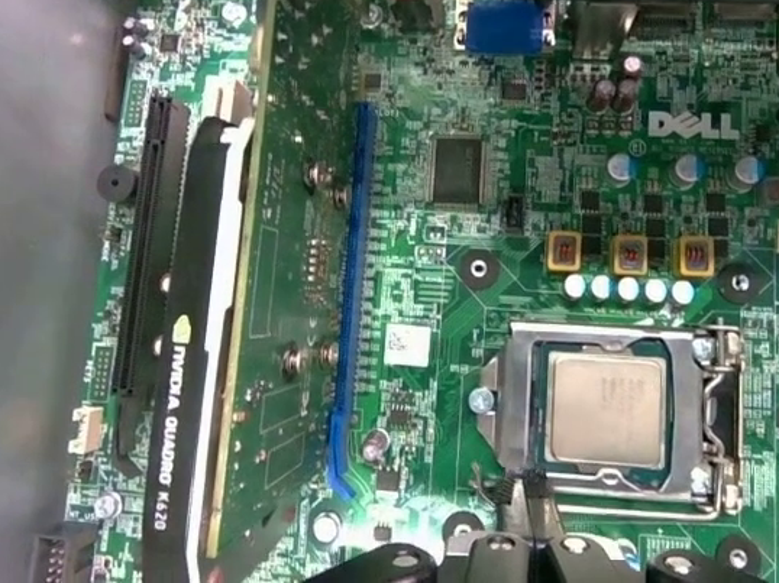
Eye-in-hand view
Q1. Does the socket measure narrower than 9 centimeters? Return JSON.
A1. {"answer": true}

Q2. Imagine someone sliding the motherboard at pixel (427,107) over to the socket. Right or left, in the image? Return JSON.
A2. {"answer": "right"}

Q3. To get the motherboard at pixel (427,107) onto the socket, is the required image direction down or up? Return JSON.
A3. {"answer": "down"}

